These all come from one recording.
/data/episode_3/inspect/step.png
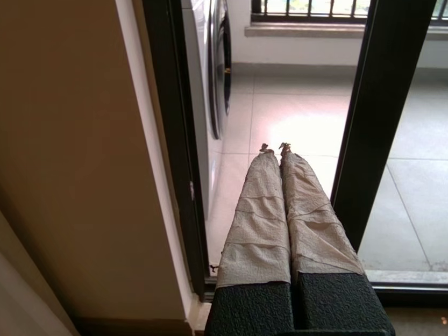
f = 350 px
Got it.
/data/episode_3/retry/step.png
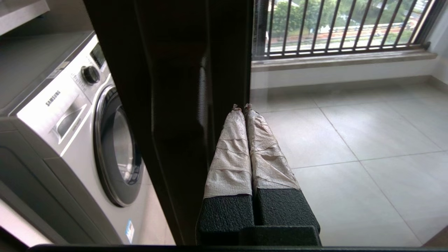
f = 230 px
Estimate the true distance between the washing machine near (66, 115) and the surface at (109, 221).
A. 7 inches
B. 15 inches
B
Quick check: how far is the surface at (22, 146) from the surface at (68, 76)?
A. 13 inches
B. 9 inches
B
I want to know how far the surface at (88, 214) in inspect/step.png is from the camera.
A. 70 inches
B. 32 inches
B
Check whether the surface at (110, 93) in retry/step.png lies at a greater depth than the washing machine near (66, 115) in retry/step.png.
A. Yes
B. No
A
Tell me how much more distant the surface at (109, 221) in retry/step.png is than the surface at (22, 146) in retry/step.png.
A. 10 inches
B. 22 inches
A
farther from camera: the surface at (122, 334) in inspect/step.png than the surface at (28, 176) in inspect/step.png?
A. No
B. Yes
B
